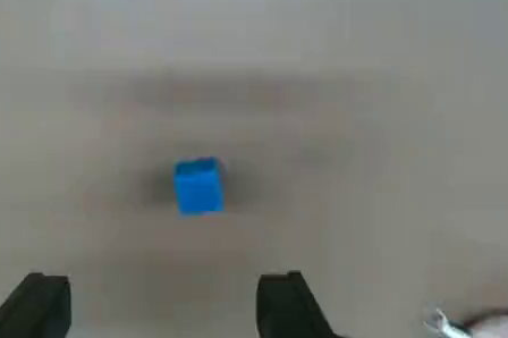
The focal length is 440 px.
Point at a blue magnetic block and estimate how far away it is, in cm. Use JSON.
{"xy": [197, 178], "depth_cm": 35.9}
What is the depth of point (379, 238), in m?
0.412
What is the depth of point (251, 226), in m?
0.409
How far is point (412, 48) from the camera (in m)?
0.361
